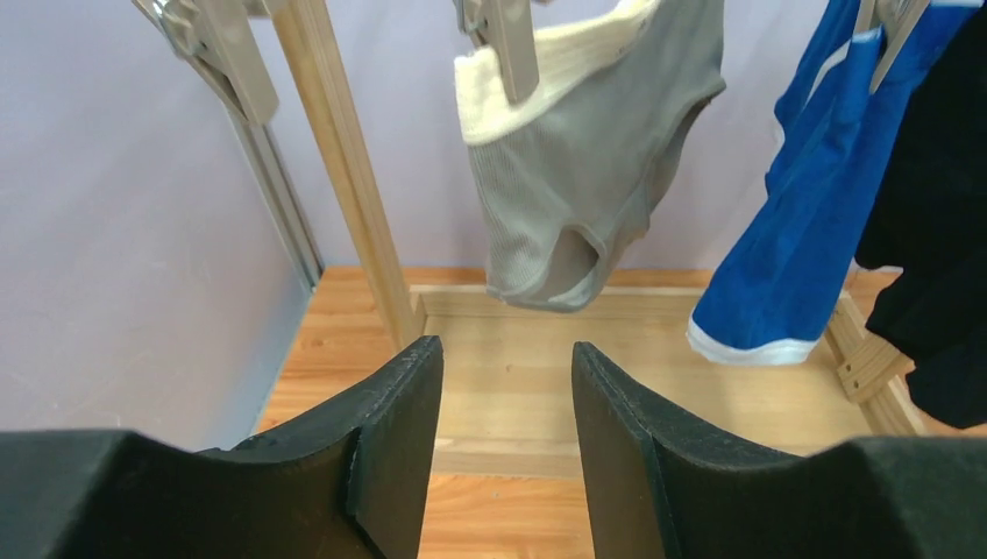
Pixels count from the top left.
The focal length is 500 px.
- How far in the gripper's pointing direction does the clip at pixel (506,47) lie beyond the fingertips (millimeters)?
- 124 mm
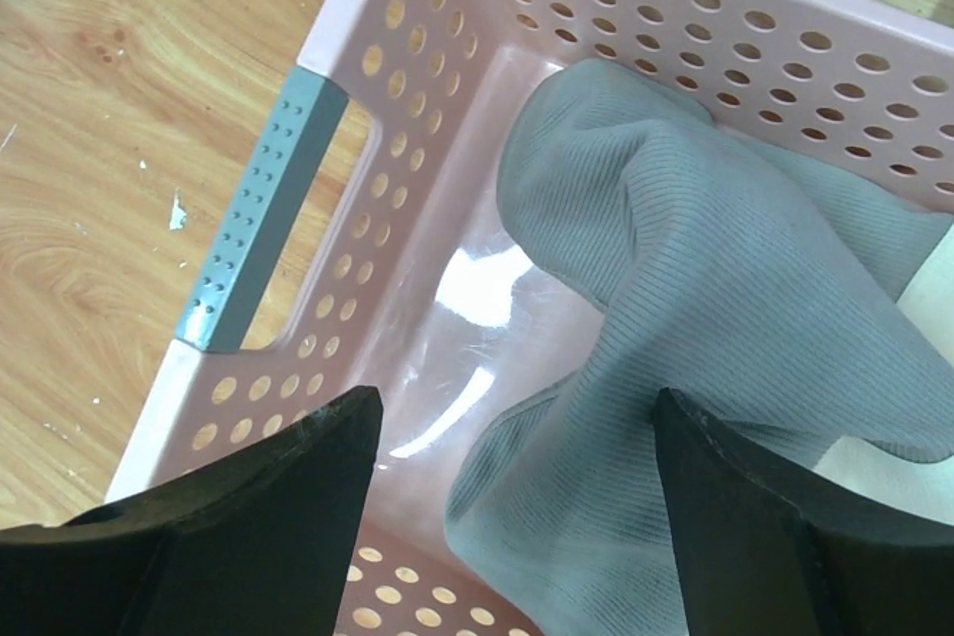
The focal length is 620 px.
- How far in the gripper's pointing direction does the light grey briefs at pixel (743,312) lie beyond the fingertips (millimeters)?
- 12 mm
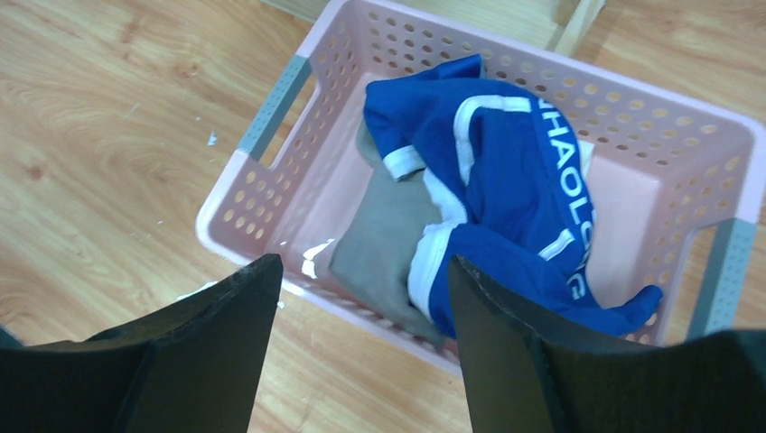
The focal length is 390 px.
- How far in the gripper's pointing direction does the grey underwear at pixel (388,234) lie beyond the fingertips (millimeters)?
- 77 mm
